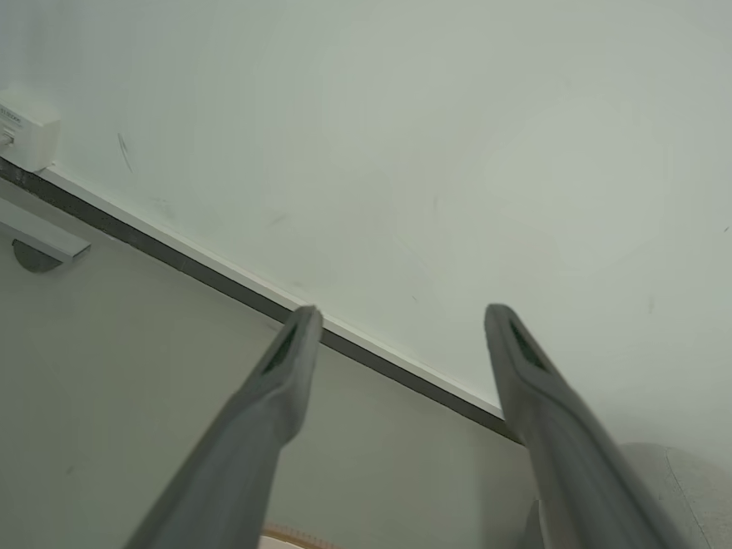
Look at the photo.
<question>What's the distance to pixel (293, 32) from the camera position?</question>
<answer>About 0.551 m</answer>
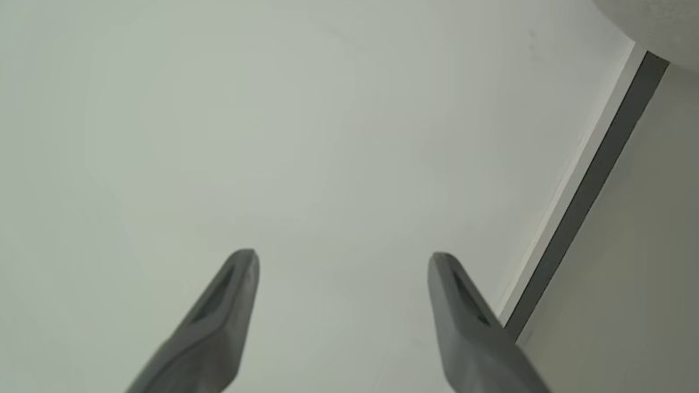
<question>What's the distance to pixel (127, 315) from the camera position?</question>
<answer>About 0.775 m</answer>
